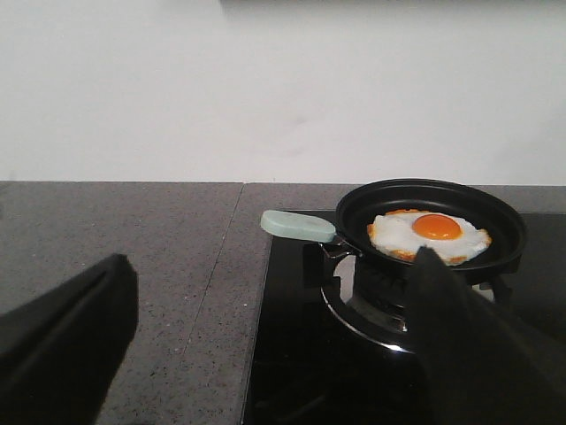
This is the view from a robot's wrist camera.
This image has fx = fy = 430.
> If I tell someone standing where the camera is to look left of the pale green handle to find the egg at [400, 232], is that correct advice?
No
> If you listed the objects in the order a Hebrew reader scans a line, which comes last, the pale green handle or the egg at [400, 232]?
The pale green handle
